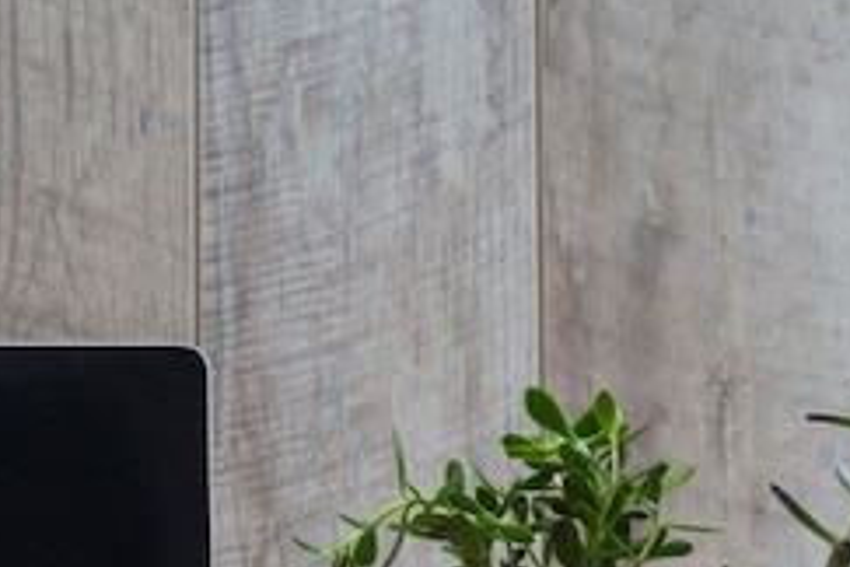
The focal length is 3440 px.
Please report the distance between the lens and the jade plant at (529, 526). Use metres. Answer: 1.15 m
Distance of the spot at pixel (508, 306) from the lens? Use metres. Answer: 1.36 m
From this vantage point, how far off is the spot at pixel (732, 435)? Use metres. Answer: 1.36 m
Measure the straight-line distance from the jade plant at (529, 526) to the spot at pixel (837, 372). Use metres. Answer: 0.28 m
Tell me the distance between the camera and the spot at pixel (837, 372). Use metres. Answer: 1.36 m
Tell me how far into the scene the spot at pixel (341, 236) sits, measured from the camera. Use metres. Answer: 1.36 m
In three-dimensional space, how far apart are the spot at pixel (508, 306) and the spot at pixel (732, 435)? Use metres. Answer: 0.10 m
